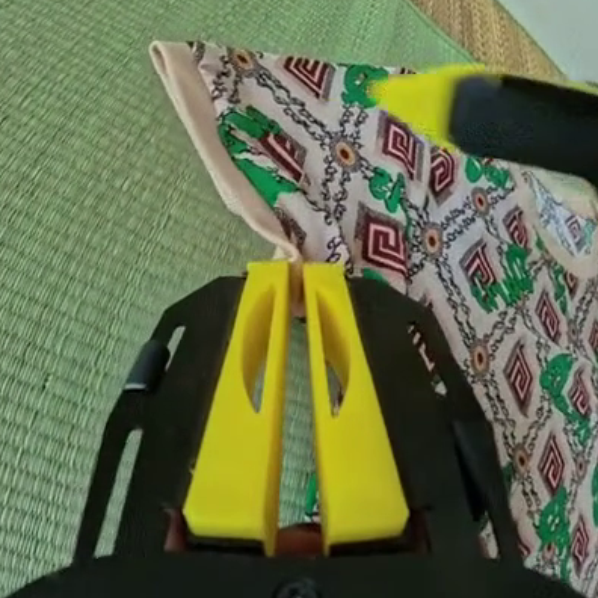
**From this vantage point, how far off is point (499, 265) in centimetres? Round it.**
32

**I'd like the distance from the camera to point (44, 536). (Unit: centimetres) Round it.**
13

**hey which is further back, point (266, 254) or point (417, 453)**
point (266, 254)

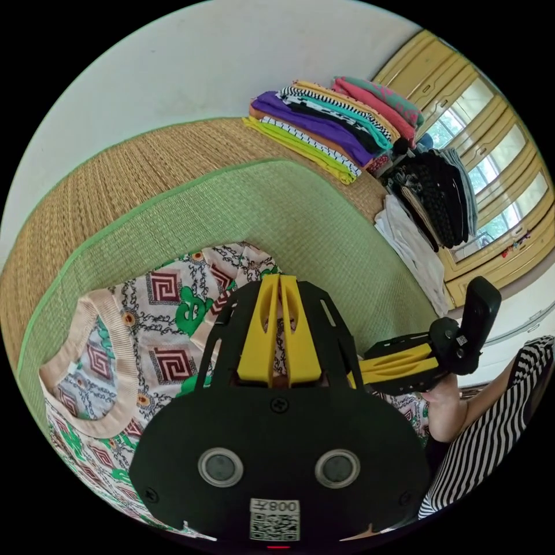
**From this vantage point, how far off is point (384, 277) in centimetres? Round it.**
30

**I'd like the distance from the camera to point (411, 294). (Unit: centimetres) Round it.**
33

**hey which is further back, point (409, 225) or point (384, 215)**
point (409, 225)

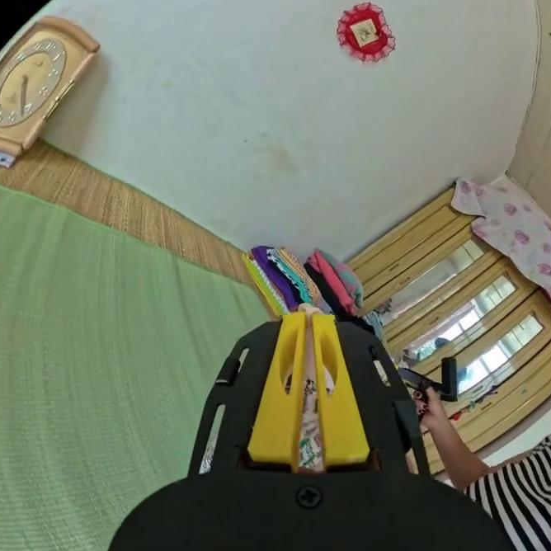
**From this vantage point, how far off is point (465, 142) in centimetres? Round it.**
122

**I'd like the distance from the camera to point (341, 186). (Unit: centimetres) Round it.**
123

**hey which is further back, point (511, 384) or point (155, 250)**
point (511, 384)

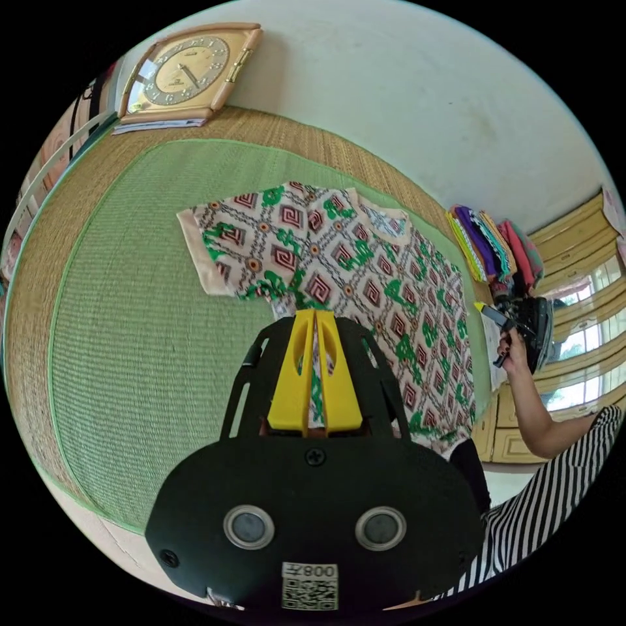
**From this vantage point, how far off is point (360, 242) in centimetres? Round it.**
33

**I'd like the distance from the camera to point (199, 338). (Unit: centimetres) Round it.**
19

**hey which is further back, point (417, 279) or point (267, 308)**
point (417, 279)

